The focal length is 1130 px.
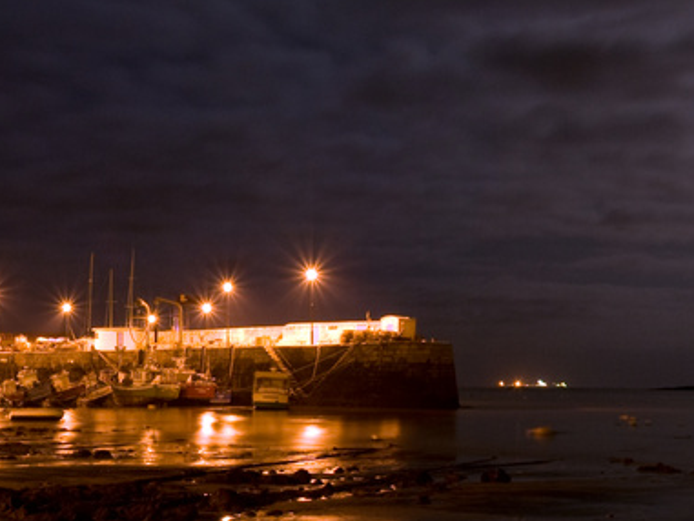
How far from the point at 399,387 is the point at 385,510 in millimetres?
51910

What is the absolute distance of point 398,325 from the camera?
2761 inches

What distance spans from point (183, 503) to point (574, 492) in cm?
787

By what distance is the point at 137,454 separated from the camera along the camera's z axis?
29630 millimetres

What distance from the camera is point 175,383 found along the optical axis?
66860 millimetres

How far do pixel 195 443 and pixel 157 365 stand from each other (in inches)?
1580

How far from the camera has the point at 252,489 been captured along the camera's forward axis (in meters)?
20.0

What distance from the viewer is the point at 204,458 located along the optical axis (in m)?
29.0

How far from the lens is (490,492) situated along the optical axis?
19.9m

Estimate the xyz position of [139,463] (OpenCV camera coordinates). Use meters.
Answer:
(-4.81, 4.76, 26.40)

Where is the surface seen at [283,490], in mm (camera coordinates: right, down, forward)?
(-1090, 4069, 19766)

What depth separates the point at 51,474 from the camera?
2321cm

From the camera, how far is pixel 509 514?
16.6 metres

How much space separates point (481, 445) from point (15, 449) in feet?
49.1

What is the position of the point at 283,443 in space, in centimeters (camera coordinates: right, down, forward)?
(-199, 590, 3617)

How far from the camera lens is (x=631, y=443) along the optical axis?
38.7m

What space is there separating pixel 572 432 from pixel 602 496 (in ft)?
90.3
